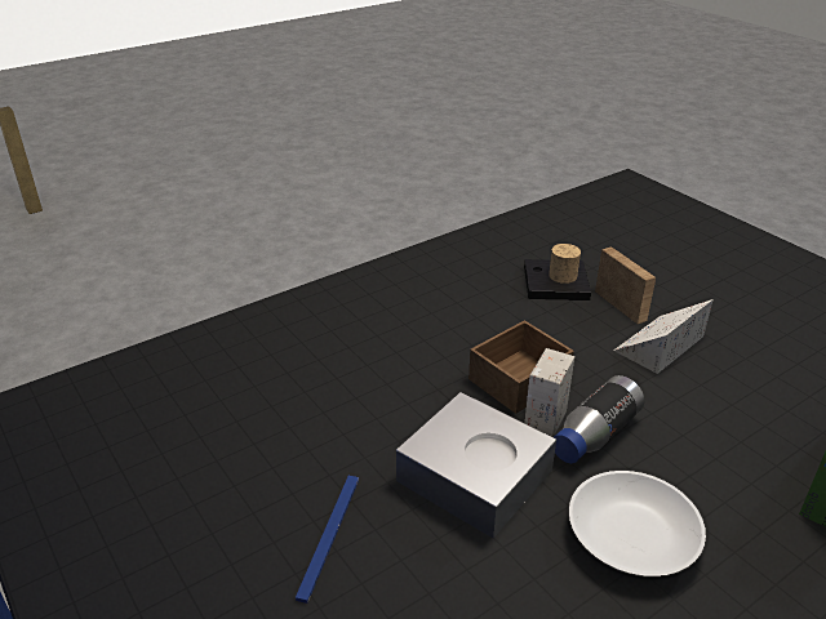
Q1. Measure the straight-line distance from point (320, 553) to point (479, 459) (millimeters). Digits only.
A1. 159

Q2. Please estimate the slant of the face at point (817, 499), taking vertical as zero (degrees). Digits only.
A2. 0

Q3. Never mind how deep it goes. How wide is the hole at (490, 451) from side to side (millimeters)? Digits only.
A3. 47

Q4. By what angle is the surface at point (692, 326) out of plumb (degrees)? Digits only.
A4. 0

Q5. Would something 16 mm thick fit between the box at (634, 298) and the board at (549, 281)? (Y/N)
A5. N.

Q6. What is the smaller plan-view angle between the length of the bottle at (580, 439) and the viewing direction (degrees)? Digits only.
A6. 43

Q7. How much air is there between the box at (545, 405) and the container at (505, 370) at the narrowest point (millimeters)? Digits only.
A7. 5

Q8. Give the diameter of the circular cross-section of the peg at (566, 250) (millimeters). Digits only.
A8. 35

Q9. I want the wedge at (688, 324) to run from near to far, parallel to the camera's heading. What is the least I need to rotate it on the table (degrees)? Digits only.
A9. 46

